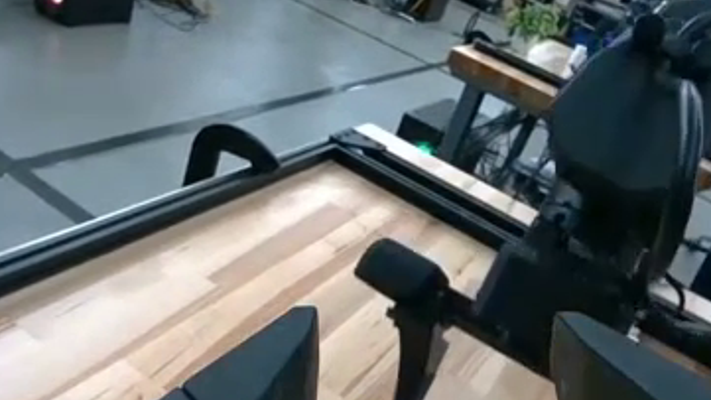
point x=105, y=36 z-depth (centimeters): 353
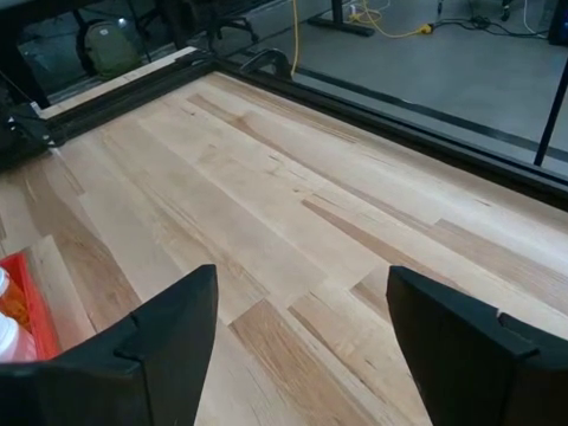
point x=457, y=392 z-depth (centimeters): 7
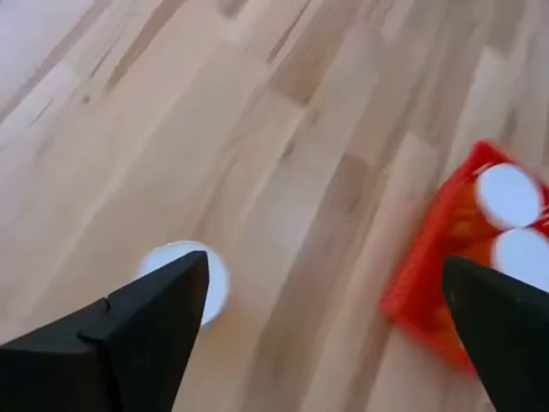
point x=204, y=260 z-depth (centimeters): 10
